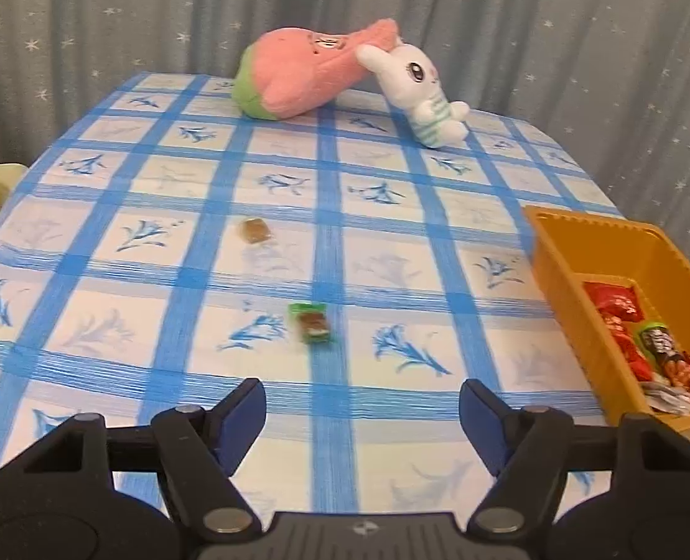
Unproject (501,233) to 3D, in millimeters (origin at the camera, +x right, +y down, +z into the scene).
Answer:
(176, -53, 504)

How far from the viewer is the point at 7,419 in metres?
0.24

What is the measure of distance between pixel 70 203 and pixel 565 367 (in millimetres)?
501

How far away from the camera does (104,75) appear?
77.8 cm

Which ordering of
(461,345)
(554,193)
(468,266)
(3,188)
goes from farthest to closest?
1. (3,188)
2. (554,193)
3. (468,266)
4. (461,345)

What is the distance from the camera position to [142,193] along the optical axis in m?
0.45

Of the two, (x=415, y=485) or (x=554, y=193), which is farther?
(x=554, y=193)

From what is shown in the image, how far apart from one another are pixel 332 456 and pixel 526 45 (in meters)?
0.87

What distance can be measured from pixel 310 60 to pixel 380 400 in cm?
46.2

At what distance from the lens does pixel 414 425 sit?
30.4 cm

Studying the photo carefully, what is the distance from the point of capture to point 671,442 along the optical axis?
7.2cm

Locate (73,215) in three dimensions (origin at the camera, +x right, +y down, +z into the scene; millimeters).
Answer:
(-272, -64, 407)

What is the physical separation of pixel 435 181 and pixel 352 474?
0.40 meters

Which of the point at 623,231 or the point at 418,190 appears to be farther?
the point at 418,190

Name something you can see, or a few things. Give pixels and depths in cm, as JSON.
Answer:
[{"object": "pink plush", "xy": [302, 74], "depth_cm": 56.3}, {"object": "white rabbit plush", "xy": [420, 86], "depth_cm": 57.4}, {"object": "orange tray", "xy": [563, 266], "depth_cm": 36.6}]

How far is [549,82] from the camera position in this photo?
0.85 m

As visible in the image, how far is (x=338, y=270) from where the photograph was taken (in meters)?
0.41

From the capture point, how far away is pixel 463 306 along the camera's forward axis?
40.4 cm
